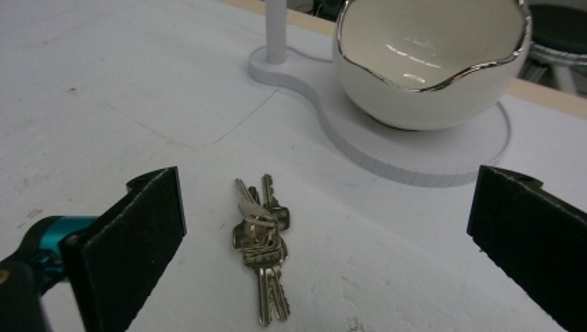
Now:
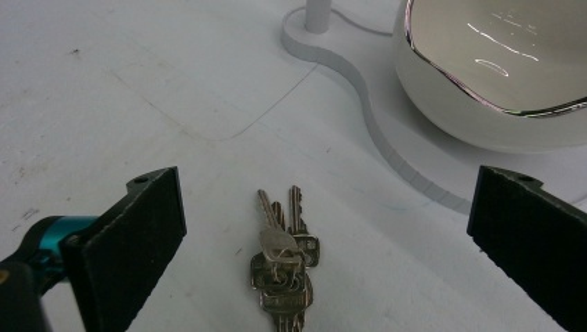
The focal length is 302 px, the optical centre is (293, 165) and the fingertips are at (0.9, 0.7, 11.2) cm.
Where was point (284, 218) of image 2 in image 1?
[259, 197]
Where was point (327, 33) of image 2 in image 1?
[285, 64]
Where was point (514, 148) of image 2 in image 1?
[435, 124]
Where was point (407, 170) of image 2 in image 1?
[356, 154]
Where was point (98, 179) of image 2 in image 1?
[97, 183]
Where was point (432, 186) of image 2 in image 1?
[376, 162]
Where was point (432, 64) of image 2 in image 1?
[358, 65]
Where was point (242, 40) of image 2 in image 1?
[217, 74]
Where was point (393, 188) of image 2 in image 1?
[347, 170]
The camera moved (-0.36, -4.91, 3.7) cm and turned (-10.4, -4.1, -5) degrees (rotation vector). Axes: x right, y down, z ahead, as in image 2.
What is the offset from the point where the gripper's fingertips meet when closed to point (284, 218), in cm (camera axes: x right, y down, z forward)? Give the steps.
Same point in image 1: (259, 197)
Lens distortion: small
With the camera's turn undone = (259, 197) rotated by (10.4, 4.1, 5) degrees = (281, 140)
Parallax in y = 140 - 218 = -78 px
Pixels from centre = 140 - 165 = -25 px
Depth = (focal length * move down - pixels from centre * move ahead) / parallax = (302 * (-4.91) - (-25) * 3.7) / (-78) = (-1482.82 - (-92.5)) / (-78) = -1390.32 / (-78) = 17.8 cm
Right of the camera = (x - centre x) * depth / focal length = (284 - 293) * 17.8 / 302 = -0.5 cm
Down from the camera = (y - centre y) * depth / focal length = (218 - 165) * 17.8 / 302 = 3.1 cm
From the fingertips = (right, down, depth) - fingertips = (-0.5, 3.1, 17.8) - (0.9, 0.7, 11.2) = (-1.4, 2.4, 6.6) cm
Between the fingers? no
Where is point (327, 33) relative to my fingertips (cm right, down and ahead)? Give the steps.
Same point in image 1: (285, 64)
Lens distortion: small
With the camera's turn undone = (285, 64) rotated by (10.4, 4.1, 5) degrees = (319, -1)
Parallax in y = -1 - 33 = -34 px
Pixels from centre = -1 - 165 = -166 px
Depth = (focal length * move down - pixels from centre * move ahead) / parallax = (302 * (-4.91) - (-166) * 3.7) / (-34) = (-1482.82 - (-614.2)) / (-34) = -868.62 / (-34) = 25.5 cm
Right of the camera = (x - centre x) * depth / focal length = (327 - 293) * 25.5 / 302 = 2.9 cm
Down from the camera = (y - centre y) * depth / focal length = (33 - 165) * 25.5 / 302 = -11.1 cm
From the fingertips = (right, down, depth) - fingertips = (2.9, -11.1, 25.5) - (0.9, 0.7, 11.2) = (2.0, -11.8, 14.3) cm
Between the fingers? no
